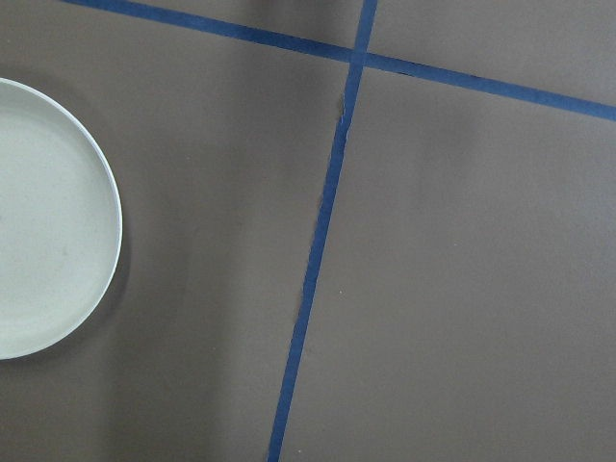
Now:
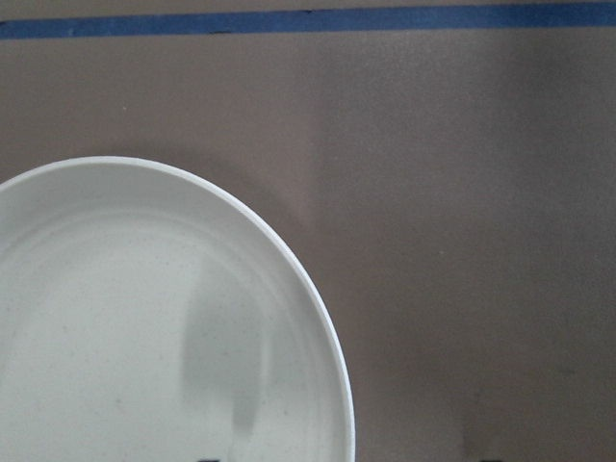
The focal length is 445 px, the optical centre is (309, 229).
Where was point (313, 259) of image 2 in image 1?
[119, 151]
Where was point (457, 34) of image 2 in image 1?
[212, 37]
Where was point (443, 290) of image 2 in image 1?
[185, 177]
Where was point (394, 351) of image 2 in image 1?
[157, 205]
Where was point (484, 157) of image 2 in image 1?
[216, 110]
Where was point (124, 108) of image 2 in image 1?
[9, 40]
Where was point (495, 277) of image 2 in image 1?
[212, 174]
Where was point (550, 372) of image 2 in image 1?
[230, 222]
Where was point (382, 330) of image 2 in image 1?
[152, 194]
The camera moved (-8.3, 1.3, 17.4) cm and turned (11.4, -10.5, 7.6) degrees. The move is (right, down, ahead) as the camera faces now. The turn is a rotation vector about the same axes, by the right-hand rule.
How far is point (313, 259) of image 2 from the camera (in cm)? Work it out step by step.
Match in image 1: (119, 151)
Lens distortion: small
Without the rotation = (119, 151) rotated by (-11.4, 10.5, -7.6) degrees = (208, 261)
Disparity in x = 208 − 313 = -105 px
Pixels from centre = 208 − 309 = -101 px
Depth = (focal length × move right − pixels from centre × move ahead) / disparity = (445 × (-8.3) − (-101) × 17.4) / (-105) = (-3693.5 − (-1757.4)) / (-105) = -1936.1 / (-105) = 18.4 cm
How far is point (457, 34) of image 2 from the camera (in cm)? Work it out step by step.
Match in image 1: (212, 37)
Lens distortion: small
Without the rotation = (212, 37) rotated by (-11.4, 10.5, -7.6) degrees = (281, 146)
Disparity in x = 281 − 457 = -176 px
Pixels from centre = 281 − 309 = -28 px
Depth = (focal length × move right − pixels from centre × move ahead) / disparity = (445 × (-8.3) − (-28) × 17.4) / (-176) = (-3693.5 − (-487.2)) / (-176) = -3206.3 / (-176) = 18.2 cm
